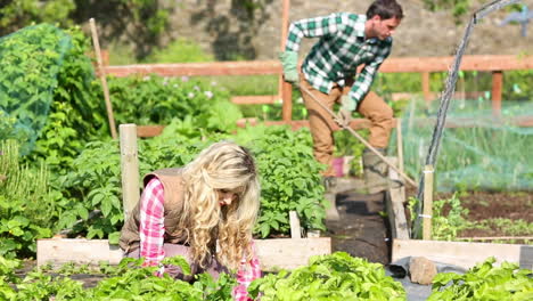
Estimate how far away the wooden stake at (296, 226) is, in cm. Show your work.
Edges: (293, 210), (296, 238)
Physical size ≈ 16.8 cm
Apparent size = sqrt((296 - 293)^2 + (238 - 210)^2) = 28 px
Focal length ≈ 890 px
Distance from the camera = focal length * physical size / apparent size = 890 * 16.8 / 28 = 534.0 cm
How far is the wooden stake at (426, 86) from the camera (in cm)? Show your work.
Edges: (425, 71), (426, 101)
Physical size ≈ 32.0 cm
Apparent size = sqrt((426 - 425)^2 + (101 - 71)^2) = 30 px
Distance from the camera = focal length * physical size / apparent size = 890 * 32.0 / 30 = 949.3 cm
